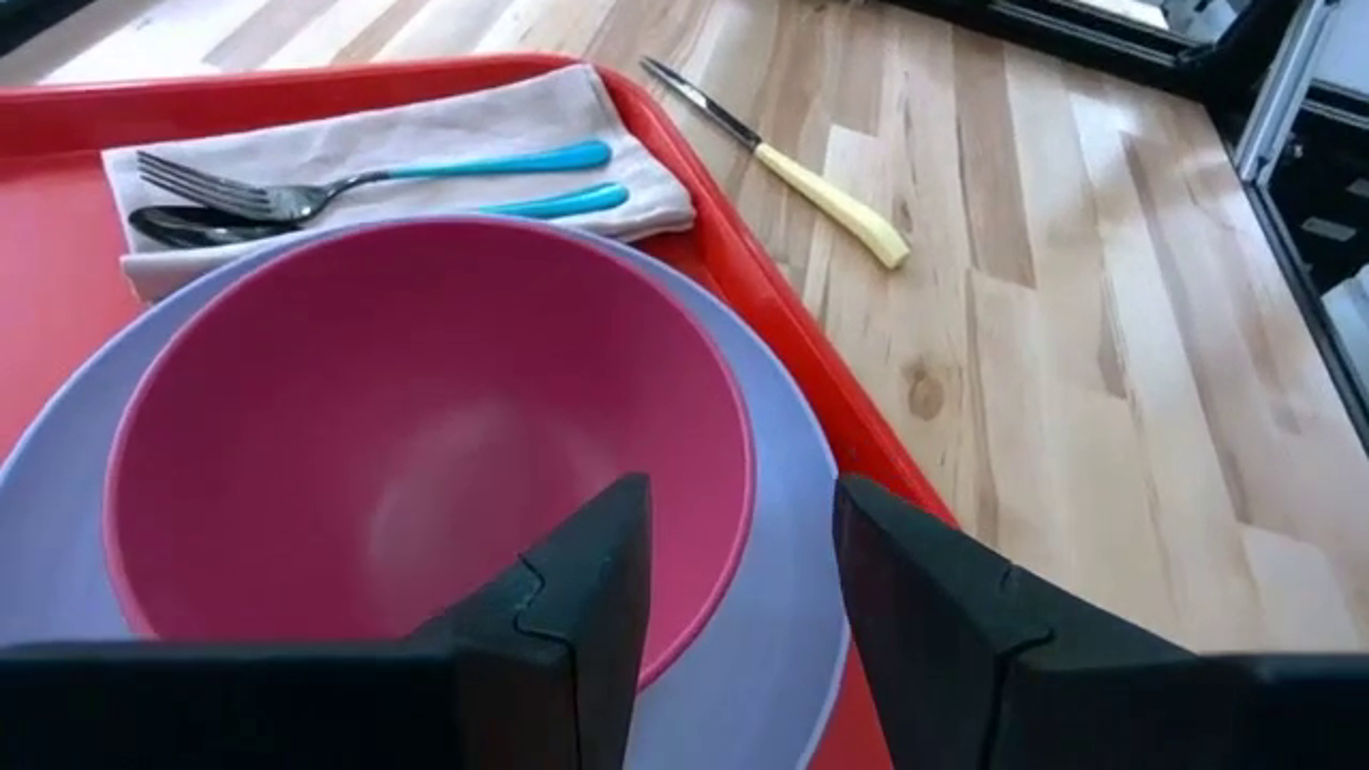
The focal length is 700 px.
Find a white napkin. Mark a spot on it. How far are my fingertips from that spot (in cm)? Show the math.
Where the fingertips would meet: pixel (752, 513), depth ≈ 11.0 cm
White napkin: pixel (544, 114), depth ≈ 37.7 cm
Ahead = object depth − fingertip depth = 37.7 − 11.0 = 26.7 cm
Right of the fingertips ≈ -8.9 cm
Down from the fingertips ≈ -17.0 cm
Distance = √(ahead² + right² + down²) = √(26.7² + (-8.9)² + (-17.0)²) = 32.9 cm
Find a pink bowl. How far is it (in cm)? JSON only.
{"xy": [431, 377], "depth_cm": 23.5}
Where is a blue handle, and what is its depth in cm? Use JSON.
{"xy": [582, 157], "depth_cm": 36.2}
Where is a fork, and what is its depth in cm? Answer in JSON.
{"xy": [291, 204], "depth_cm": 31.0}
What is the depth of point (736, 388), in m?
0.20
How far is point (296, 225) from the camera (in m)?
0.31
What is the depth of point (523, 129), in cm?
37.3
